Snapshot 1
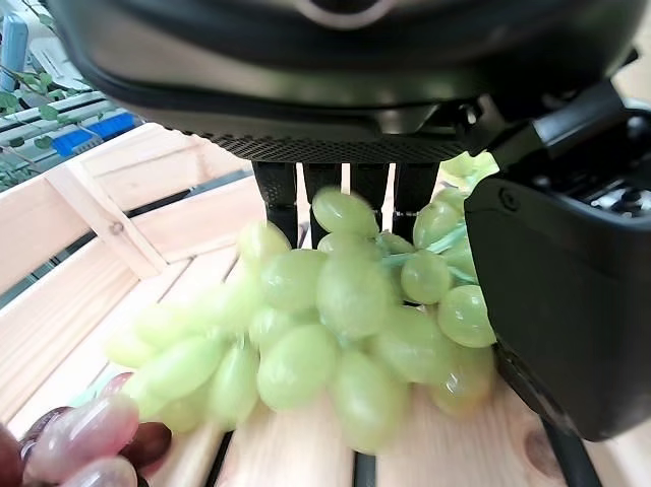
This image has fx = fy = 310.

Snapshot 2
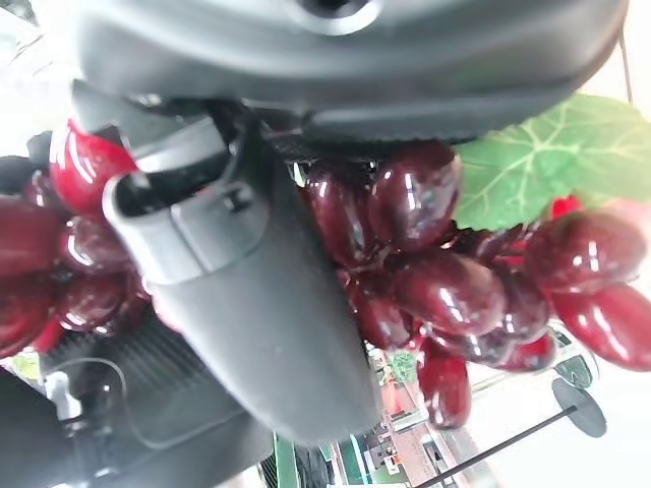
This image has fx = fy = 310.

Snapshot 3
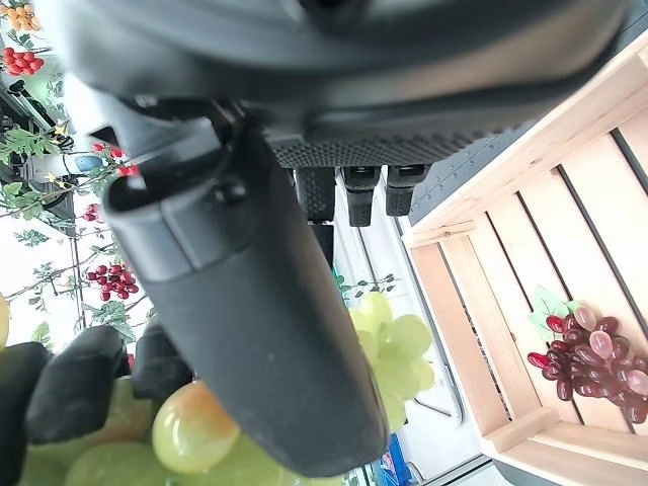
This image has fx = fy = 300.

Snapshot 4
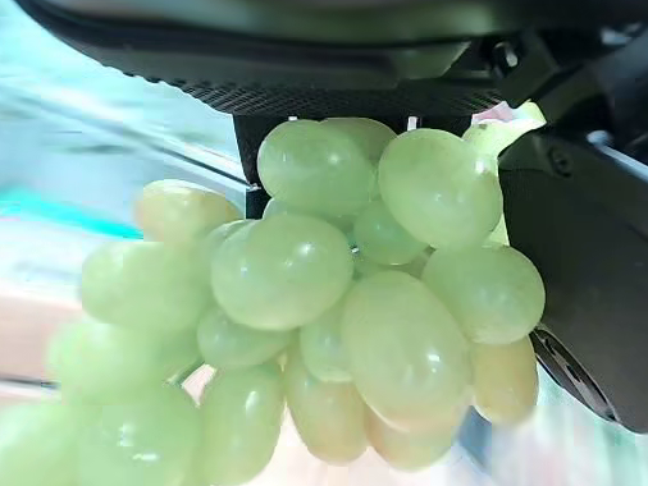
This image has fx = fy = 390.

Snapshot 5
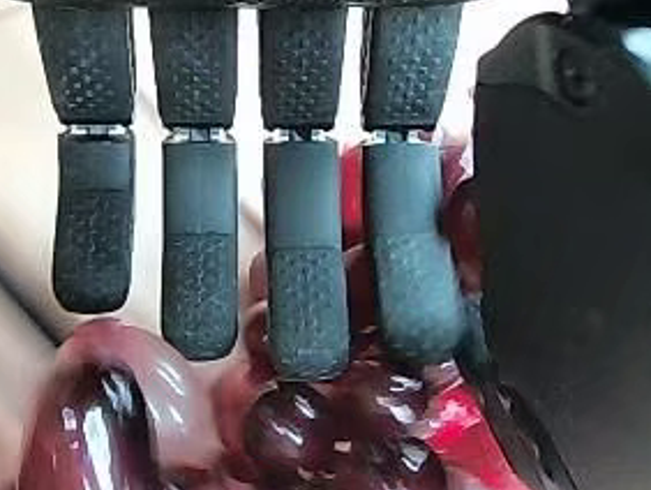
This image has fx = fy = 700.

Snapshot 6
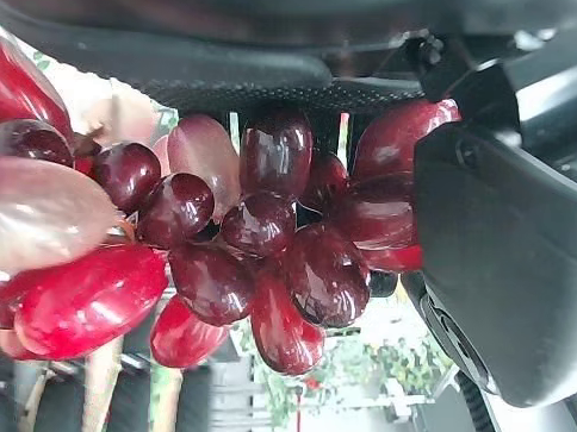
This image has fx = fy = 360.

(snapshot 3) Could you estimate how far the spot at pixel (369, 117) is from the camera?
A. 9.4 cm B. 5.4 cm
B
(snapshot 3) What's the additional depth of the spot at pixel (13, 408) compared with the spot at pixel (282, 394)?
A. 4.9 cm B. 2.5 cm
B
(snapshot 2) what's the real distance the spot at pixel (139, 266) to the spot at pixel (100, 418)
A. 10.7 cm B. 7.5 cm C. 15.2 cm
A
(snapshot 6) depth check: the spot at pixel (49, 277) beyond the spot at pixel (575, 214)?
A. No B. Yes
B
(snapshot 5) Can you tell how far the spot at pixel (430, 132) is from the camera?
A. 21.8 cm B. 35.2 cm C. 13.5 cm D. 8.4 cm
C
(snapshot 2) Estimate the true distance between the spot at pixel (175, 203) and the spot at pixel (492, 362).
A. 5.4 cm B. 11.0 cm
B
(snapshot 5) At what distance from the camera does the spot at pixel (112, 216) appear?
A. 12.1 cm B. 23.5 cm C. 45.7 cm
A
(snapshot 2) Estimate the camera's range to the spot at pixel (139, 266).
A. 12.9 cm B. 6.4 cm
B
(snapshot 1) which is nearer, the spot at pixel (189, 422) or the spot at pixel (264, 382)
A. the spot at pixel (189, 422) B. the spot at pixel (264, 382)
B
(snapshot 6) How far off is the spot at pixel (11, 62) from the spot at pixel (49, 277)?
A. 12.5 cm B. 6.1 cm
B
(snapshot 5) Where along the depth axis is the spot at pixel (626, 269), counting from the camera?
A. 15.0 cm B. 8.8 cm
B
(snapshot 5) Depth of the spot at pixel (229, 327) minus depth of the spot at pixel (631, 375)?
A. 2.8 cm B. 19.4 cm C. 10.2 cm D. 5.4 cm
A
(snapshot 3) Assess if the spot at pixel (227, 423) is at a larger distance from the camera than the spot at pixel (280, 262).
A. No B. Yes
B
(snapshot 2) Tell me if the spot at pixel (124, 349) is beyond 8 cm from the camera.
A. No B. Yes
B
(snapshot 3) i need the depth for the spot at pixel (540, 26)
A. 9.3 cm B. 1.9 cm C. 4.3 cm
C
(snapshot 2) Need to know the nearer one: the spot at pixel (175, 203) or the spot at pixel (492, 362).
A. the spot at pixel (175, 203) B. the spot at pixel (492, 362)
A
